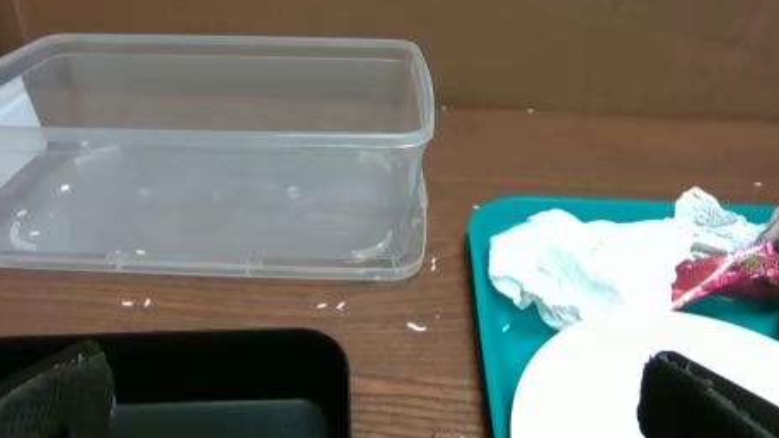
Based on the image, should the gripper go right or left to line up with the red wrapper?
right
Moving left or right — which one takes the gripper away from the black tray located at (230, 396)?
right
If someone slid the red wrapper over to the black tray located at (230, 396), would it travel up or down in the frame?
down
